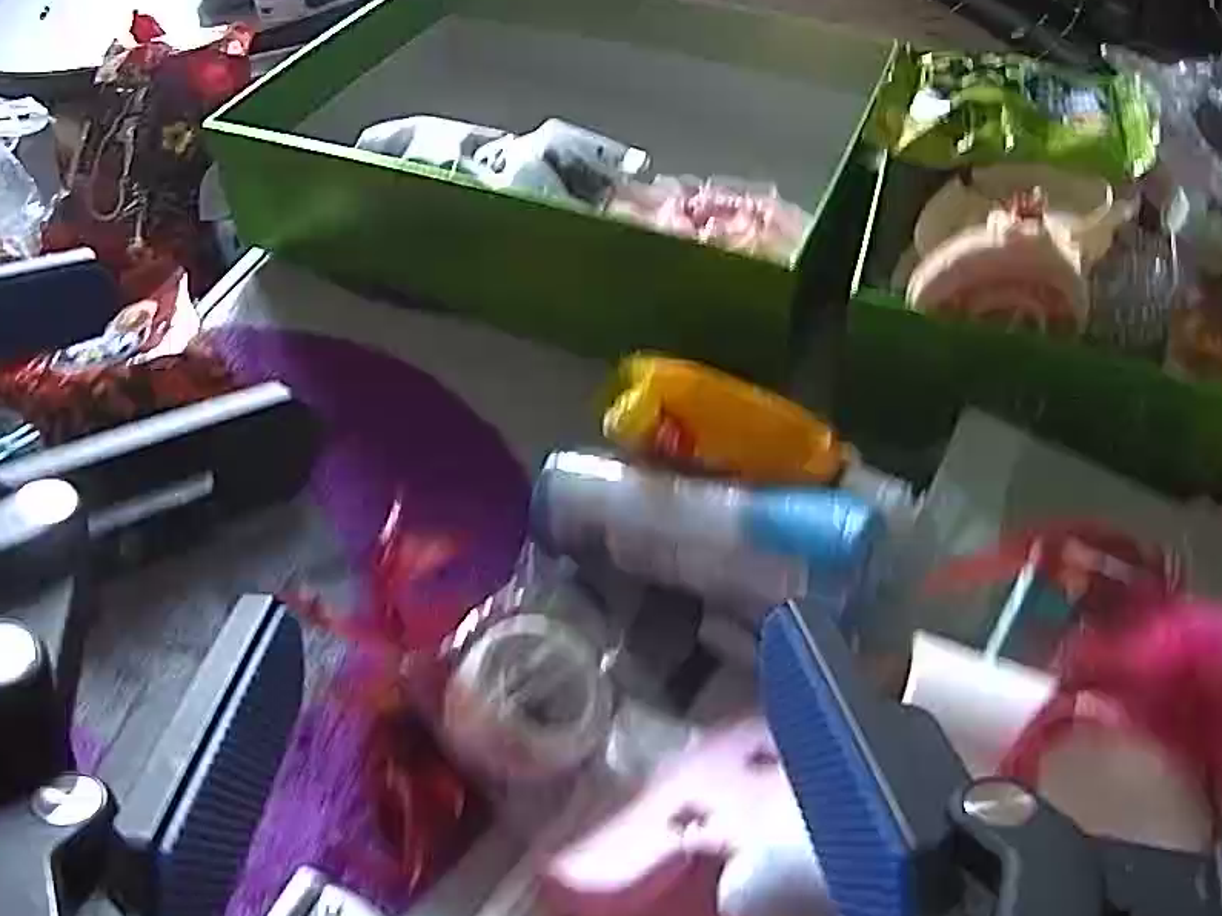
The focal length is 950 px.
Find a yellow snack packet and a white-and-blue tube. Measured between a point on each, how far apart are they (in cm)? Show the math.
Yellow snack packet: at (718, 429), depth ≈ 27.5 cm
White-and-blue tube: at (703, 529), depth ≈ 26.6 cm
Offset in the image plane ≈ 2.9 cm
Depth offset = 27.5 − 26.6 = 0.9 cm
Total distance = √(offset in the image plane² + depth offset²) = √(2.9² + 0.9²) = 3.0 cm
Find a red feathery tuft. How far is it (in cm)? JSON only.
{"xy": [1187, 698], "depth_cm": 18.0}
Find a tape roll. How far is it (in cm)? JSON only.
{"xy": [526, 698], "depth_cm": 23.2}
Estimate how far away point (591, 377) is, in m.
0.367
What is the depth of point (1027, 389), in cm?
28.6
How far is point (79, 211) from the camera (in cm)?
72.8
